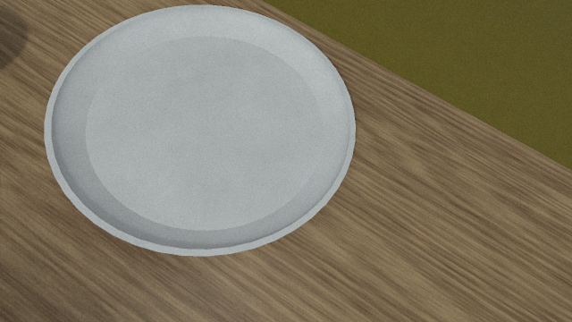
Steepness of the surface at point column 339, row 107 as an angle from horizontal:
44 degrees
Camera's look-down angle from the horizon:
60 degrees
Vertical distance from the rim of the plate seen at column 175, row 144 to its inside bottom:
0.017 metres
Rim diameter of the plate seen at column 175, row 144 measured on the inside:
0.241 metres
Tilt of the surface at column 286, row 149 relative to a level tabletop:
0 degrees
